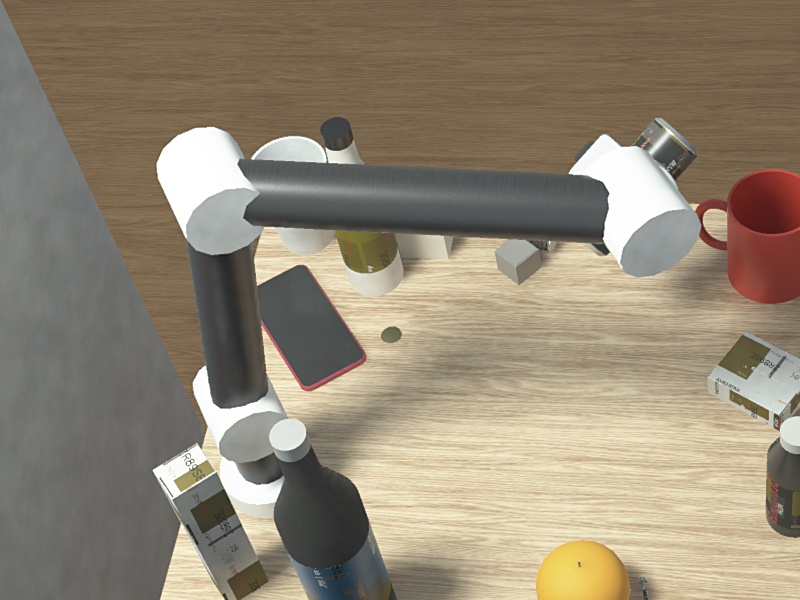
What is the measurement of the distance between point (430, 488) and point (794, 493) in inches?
13.97

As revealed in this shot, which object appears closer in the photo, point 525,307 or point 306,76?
point 525,307

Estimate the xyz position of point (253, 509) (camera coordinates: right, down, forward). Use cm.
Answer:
(-14.3, 20.4, 156.6)

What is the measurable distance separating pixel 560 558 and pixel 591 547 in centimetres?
3.0

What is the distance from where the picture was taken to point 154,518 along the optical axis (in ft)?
7.011

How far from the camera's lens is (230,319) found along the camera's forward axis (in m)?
1.374

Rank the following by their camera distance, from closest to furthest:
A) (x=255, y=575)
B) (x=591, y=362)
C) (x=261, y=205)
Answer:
(x=261, y=205) → (x=255, y=575) → (x=591, y=362)

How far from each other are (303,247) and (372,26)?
1.687 m

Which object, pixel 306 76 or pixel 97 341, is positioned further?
pixel 306 76

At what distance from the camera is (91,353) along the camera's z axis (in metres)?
1.925

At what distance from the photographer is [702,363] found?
160.9cm

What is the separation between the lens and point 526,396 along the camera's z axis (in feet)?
5.313

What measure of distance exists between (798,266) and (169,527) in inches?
38.86

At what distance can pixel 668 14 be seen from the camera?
3.253 m

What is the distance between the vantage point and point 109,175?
10.609 ft

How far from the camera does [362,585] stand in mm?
1403

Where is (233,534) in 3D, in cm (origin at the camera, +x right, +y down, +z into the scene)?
(-15.1, 21.2, 145.3)
